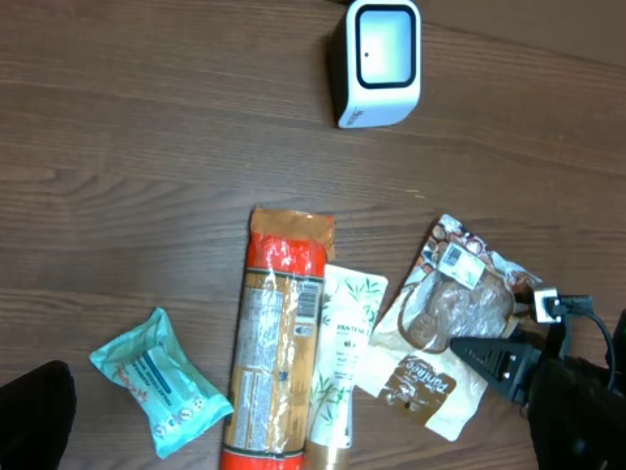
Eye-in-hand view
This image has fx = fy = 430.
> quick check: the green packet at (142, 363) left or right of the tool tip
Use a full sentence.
Horizontally, the green packet at (142, 363) is offset from the gripper to the left.
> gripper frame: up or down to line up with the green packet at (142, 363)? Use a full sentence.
In the tool frame, the vertical direction toward the green packet at (142, 363) is down.
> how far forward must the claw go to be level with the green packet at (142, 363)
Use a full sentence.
Depth-wise, along the approach, the green packet at (142, 363) lies in front of the fingers by 0.238m.
